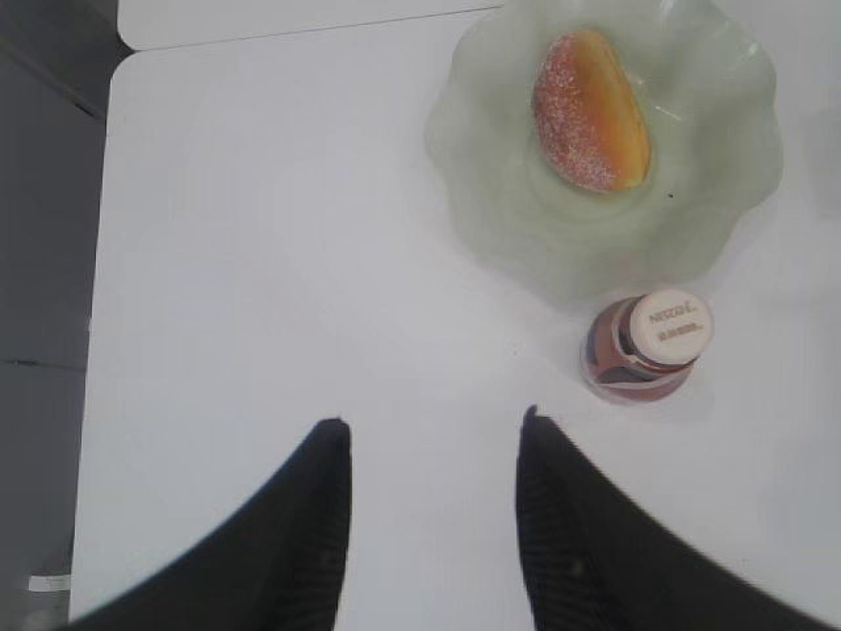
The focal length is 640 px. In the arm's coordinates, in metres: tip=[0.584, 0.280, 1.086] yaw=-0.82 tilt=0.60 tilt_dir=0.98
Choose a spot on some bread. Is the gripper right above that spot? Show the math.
Bread: at (588, 117)
Spot straight below the gripper: (500, 441)
Error right in the image ≈ 0.060 m
Error up in the image ≈ 0.197 m
Image right, in the arm's axes = (cos(yaw), sin(yaw)) = (cos(-0.82), sin(-0.82)) = (0.682, -0.731)
Image up, in the arm's axes = (-sin(yaw), cos(yaw)) = (0.731, 0.682)
Move = error right · image right + error up · image up = 0.060 · (0.682, -0.731) + 0.197 · (0.731, 0.682) = (0.185, 0.090) m
New position = tip + move = (0.584, 0.280) + (0.185, 0.090) = (0.769, 0.370) m
Distance to move = √(0.185² + 0.090²) = 0.206 m
Lined up (within 0.02 m)? 0.206 ≥ 0.02, so no
